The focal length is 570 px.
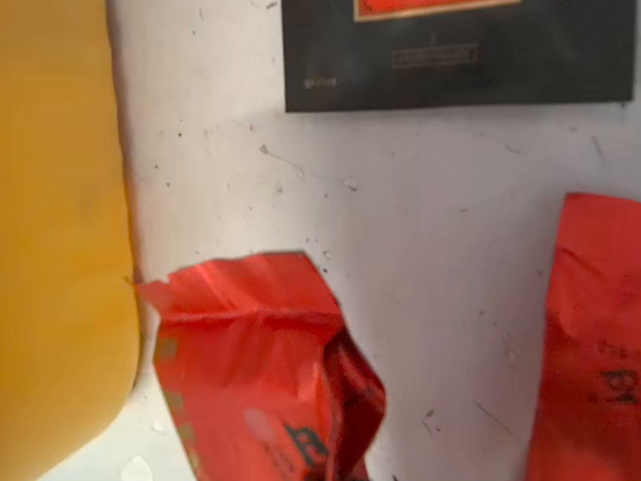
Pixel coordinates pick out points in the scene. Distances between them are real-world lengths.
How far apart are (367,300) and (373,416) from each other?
0.05m

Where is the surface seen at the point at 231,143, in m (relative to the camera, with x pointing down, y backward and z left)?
(-0.026, -0.159, 0.025)

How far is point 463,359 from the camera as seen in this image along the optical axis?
0.13 metres

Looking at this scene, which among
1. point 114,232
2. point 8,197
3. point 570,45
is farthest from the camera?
point 114,232

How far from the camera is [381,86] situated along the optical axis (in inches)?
5.09

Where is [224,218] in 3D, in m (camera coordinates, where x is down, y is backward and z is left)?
(-0.007, -0.165, 0.028)

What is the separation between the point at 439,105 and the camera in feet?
0.40

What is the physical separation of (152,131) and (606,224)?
12.9 cm

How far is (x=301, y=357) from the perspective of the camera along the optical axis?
9.2 centimetres

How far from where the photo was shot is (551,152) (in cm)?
11.5

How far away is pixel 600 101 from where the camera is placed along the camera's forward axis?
0.11 metres

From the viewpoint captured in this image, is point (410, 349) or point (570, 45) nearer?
point (570, 45)

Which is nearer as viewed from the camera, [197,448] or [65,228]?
[197,448]

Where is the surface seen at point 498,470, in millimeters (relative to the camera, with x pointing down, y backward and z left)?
(48, -133, -41)

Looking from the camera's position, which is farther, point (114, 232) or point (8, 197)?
point (114, 232)

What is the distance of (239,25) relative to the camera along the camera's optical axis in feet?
0.49

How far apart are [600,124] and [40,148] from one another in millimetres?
131

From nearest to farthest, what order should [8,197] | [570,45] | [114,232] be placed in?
[570,45] < [8,197] < [114,232]

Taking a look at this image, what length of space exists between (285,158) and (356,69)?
31 millimetres

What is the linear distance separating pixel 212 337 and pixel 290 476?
2.6 centimetres

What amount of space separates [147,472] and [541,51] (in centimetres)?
17.7

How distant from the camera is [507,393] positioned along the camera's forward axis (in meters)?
0.13

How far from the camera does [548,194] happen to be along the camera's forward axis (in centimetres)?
11.7
